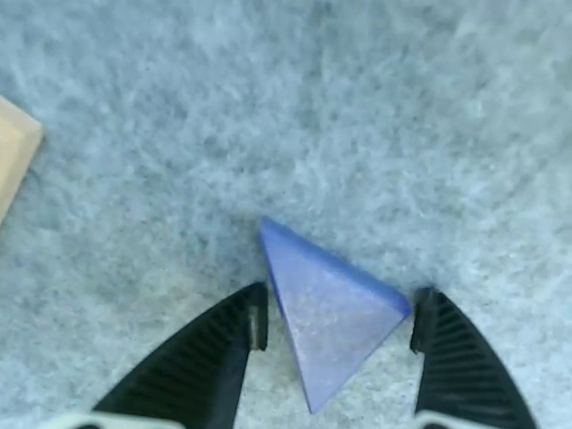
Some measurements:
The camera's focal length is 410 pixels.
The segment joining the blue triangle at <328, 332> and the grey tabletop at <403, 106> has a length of 6.0 cm.
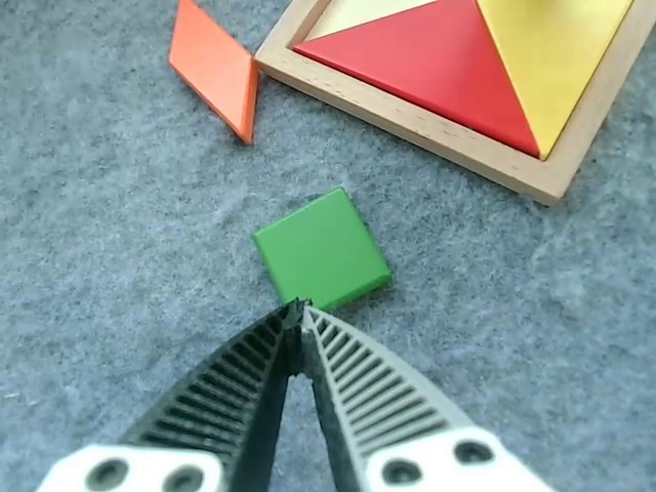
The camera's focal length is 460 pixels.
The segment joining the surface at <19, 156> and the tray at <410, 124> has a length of 16.1 cm.
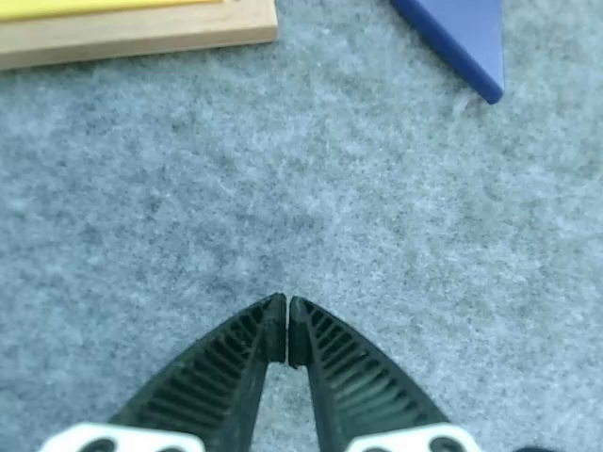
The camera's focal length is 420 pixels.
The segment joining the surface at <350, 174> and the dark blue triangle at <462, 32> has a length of 6.4 cm.
